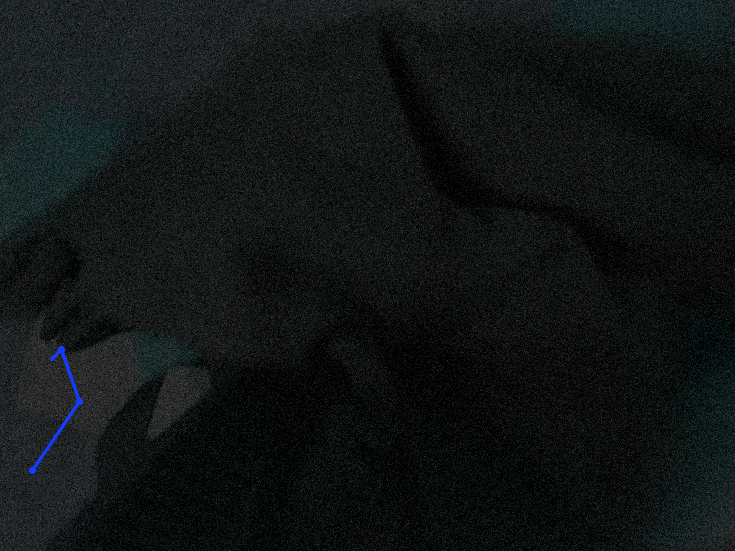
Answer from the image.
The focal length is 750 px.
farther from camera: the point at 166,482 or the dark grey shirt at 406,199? The dark grey shirt at 406,199
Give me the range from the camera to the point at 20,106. 10.8 inches
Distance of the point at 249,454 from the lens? 4.0 inches
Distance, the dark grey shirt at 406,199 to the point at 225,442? 1.8 inches
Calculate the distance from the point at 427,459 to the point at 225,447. 1.1 inches
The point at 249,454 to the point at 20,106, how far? 8.7 inches
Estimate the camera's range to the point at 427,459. 4.0 inches
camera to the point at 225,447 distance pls 4.0 inches
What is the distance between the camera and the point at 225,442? 4.1 inches
